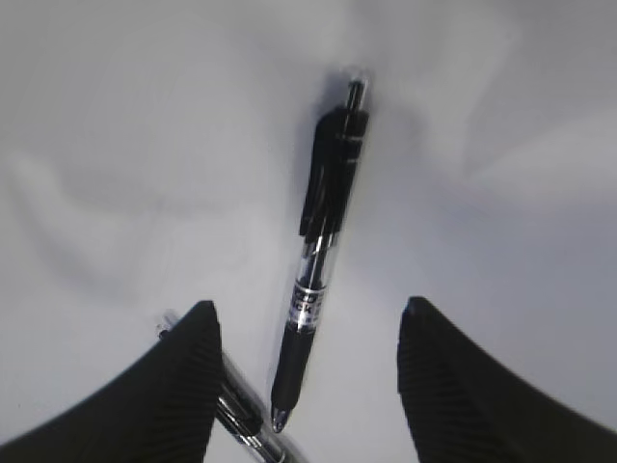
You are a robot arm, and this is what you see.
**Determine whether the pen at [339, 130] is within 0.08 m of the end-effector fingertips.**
Yes.

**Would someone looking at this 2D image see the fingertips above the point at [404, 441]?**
Yes.

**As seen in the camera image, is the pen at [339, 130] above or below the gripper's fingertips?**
Above.

